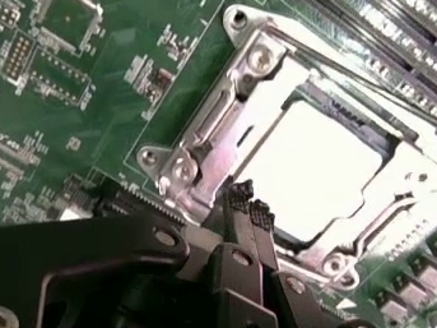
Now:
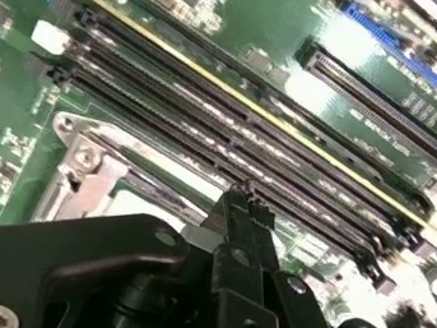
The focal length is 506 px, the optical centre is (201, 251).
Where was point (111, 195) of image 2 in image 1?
[284, 107]
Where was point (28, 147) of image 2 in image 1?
[188, 49]
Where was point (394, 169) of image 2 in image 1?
out of view
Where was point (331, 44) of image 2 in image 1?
out of view
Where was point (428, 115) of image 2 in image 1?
out of view
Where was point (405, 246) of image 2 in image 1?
out of view
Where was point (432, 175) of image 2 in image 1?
out of view
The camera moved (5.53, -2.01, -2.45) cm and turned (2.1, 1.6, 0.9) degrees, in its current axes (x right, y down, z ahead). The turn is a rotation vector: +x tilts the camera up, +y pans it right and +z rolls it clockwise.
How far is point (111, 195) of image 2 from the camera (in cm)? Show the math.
In image 1: (284, 107)
Lens distortion: small
Without the rotation = (284, 107) rotated by (-2.1, -1.6, -0.9) degrees = (267, 126)
Disparity in x = 267 - 111 = 156 px
Pixels from centre = 267 - 201 = 66 px
Depth = (focal length * move right - pixels from centre * move ahead) / disparity = (506 * 5.53 - 66 * (-2.45)) / 156 = (2798.18 - (-161.7)) / 156 = 2959.88 / 156 = 19.0 cm
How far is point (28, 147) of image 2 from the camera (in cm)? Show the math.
In image 1: (188, 49)
Lens distortion: small
Without the rotation = (188, 49) rotated by (-2.1, -1.6, -0.9) degrees = (171, 70)
Disparity in x = 171 - 28 = 143 px
Pixels from centre = 171 - 201 = -30 px
Depth = (focal length * move right - pixels from centre * move ahead) / disparity = (506 * 5.53 - (-30) * (-2.45)) / 143 = (2798.18 - 73.5) / 143 = 2724.68 / 143 = 19.1 cm
